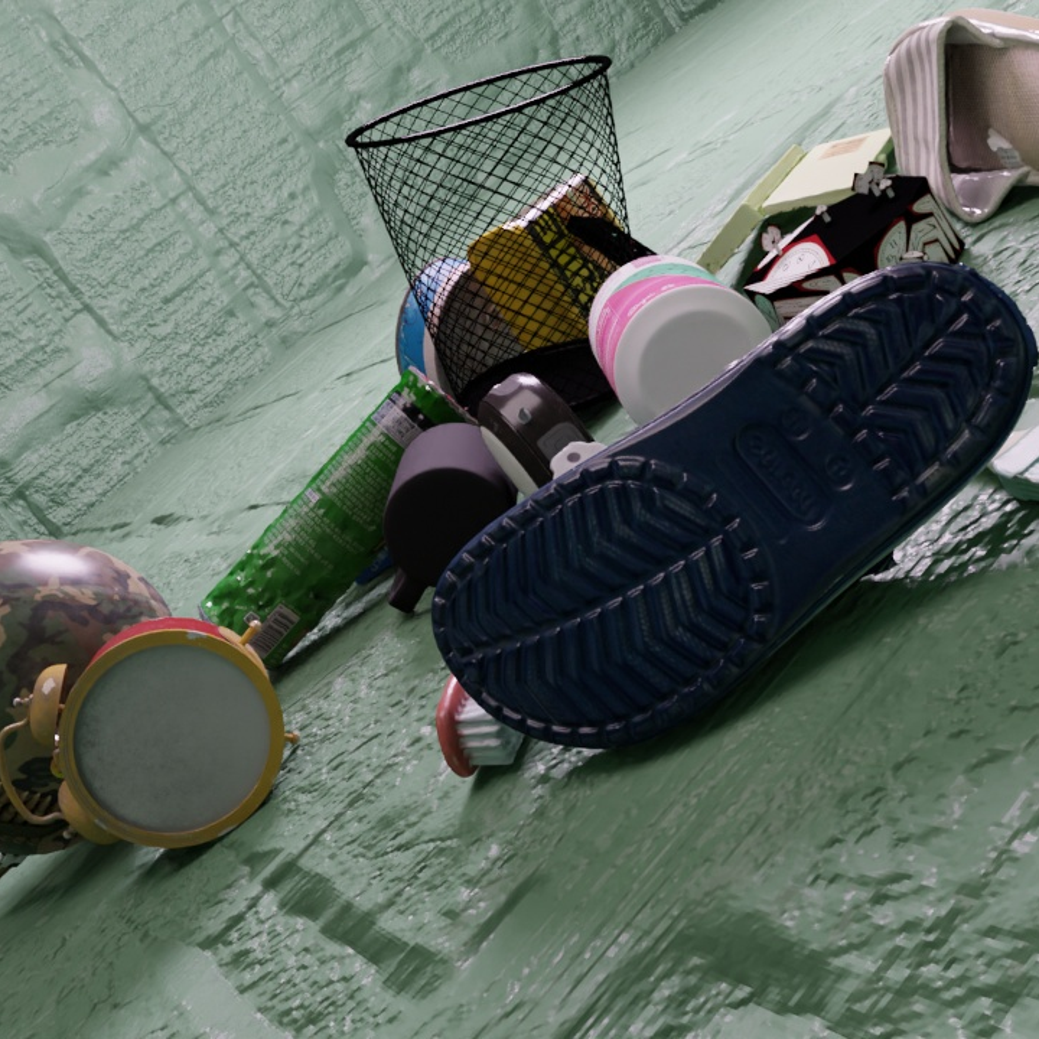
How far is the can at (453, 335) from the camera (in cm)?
111.8
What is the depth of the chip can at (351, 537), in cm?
89.4
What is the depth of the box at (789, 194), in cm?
98.8
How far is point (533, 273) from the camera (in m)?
1.038
